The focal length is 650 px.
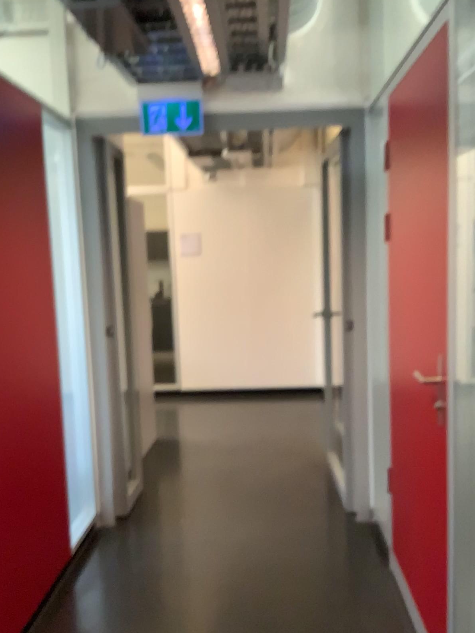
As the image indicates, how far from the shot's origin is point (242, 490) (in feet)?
13.1

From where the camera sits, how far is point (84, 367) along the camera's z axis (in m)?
3.49

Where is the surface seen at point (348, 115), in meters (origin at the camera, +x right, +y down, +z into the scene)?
(0.57, -1.03, 3.35)

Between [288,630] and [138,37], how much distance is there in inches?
91.7

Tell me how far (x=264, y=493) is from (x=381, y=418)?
3.81 feet

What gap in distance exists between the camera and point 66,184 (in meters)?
3.28

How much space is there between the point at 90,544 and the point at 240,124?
2.29 metres

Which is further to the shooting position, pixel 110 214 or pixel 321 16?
pixel 110 214

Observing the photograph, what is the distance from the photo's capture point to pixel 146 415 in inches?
185

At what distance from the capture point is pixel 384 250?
115 inches

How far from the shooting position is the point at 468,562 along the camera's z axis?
6.27 feet

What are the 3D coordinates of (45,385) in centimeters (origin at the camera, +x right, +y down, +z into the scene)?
(-83, 30, 281)

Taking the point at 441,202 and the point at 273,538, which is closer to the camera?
the point at 441,202

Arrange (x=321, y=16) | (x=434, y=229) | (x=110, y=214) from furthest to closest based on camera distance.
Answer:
(x=110, y=214) > (x=321, y=16) > (x=434, y=229)

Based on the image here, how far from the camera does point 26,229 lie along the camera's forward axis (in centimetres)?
264

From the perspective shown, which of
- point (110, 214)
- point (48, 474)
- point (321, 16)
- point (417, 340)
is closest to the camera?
point (417, 340)

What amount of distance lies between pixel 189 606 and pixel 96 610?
0.39 m

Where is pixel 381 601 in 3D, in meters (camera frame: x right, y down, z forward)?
(0.59, 1.18, 2.64)

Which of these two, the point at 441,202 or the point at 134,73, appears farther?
the point at 134,73

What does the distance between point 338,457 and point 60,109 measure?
8.09 feet

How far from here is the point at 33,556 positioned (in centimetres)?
259

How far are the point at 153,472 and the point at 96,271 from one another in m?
1.54

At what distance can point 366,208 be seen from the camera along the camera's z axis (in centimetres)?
334
